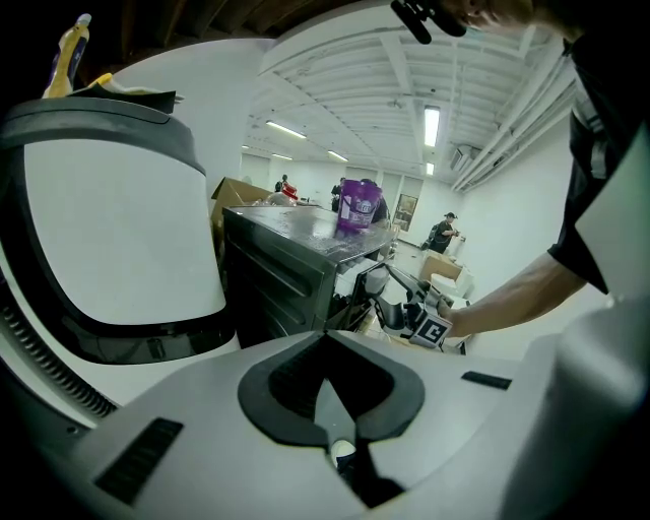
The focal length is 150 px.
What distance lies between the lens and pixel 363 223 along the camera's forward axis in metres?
0.573

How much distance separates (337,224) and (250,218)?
0.998 ft

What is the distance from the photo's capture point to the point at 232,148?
1068 millimetres

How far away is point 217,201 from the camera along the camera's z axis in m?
0.987

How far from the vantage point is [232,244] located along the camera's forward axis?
1.664ft

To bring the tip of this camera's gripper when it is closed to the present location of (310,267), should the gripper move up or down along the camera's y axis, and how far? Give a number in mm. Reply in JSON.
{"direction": "up", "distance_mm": 36}

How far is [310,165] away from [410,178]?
368.1 centimetres

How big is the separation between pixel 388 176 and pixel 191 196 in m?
6.297

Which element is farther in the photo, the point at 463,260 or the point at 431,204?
the point at 431,204

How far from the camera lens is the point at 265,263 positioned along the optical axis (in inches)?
15.62

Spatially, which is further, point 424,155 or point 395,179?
point 395,179

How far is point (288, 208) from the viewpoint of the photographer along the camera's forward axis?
0.692 metres

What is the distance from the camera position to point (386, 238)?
545 millimetres

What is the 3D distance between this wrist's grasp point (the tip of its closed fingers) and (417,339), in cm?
24.5

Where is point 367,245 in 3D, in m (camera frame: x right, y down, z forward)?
(0.114, -0.036, 0.401)

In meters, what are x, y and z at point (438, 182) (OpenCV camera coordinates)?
(3.822, -2.576, 4.165)

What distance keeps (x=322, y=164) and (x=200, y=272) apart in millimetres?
6002

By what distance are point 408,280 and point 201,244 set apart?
40.9cm

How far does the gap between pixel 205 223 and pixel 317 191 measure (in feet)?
18.435

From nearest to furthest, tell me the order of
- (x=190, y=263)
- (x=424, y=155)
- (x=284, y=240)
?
(x=190, y=263), (x=284, y=240), (x=424, y=155)

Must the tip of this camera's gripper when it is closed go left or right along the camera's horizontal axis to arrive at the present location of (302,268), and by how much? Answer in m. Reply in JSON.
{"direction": "left", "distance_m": 0.054}

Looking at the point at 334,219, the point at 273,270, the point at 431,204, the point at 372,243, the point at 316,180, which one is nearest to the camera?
the point at 273,270

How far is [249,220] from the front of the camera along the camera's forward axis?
40.4cm

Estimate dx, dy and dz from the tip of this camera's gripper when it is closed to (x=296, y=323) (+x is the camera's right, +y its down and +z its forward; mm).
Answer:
(-81, 114, 266)

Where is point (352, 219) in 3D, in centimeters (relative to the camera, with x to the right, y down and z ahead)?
(10.8, -14.8, 56.6)

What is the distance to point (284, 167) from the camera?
536.6 cm
